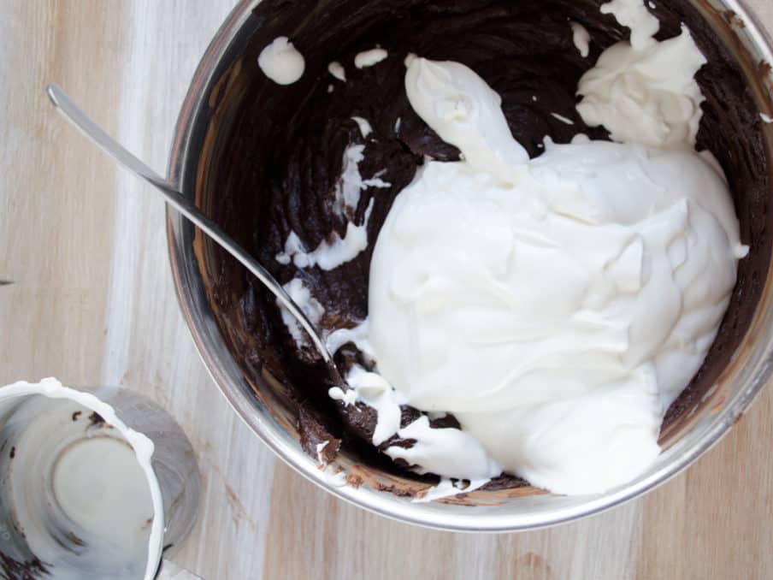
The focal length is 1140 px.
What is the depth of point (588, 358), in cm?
43.4
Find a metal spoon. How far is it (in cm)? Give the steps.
Pixel: (190, 214)
Endpoints: (50, 85), (342, 376)
Apparent size = √((342 - 50)² + (376 - 85)²) = 412 px
Actual size ≈ 14.0 cm
Depth = focal length × actual size / apparent size = 1140 × 14.0 / 412 = 38.7 cm
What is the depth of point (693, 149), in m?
0.46
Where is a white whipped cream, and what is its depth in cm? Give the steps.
Pixel: (544, 293)
Endpoints: (534, 482), (652, 44)
Apparent size = √((652 - 534)² + (482 - 44)²) = 454 px
Actual size ≈ 17.6 cm
Depth = focal length × actual size / apparent size = 1140 × 17.6 / 454 = 44.2 cm
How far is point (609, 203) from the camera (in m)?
0.44
